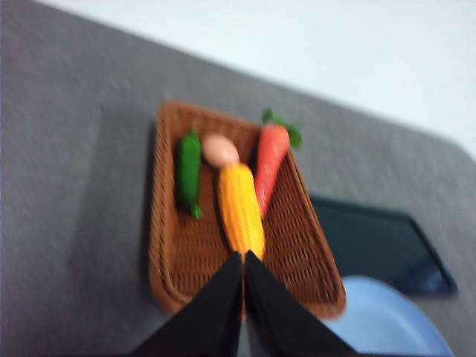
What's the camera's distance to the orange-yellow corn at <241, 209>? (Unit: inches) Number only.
15
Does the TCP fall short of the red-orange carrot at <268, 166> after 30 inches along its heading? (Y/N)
N
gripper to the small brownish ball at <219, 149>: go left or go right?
left
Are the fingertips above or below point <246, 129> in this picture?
below
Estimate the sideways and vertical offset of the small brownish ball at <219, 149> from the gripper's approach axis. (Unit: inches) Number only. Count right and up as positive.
[-1, -2]
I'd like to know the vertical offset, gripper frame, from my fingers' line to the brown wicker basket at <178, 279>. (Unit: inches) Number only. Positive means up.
-5
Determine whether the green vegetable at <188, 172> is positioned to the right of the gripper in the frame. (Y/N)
N
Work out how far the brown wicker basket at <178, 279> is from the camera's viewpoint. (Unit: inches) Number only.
13
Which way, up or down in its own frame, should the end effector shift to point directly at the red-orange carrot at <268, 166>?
down
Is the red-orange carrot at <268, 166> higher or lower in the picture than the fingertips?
higher
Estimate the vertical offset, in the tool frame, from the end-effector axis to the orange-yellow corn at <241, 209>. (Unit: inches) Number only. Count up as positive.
-4
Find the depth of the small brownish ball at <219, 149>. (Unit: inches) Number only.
18
